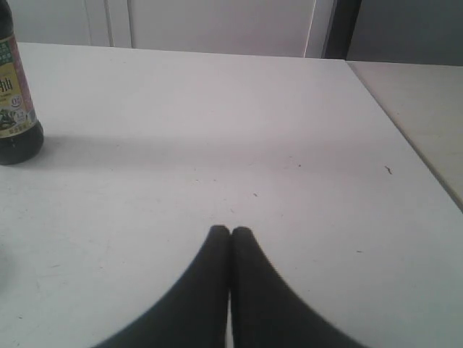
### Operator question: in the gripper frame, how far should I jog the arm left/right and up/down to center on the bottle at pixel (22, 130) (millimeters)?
Left: 212 mm, down: 31 mm

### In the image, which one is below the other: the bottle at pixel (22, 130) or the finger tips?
The finger tips

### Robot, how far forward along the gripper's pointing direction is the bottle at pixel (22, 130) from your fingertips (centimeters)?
26.0 cm

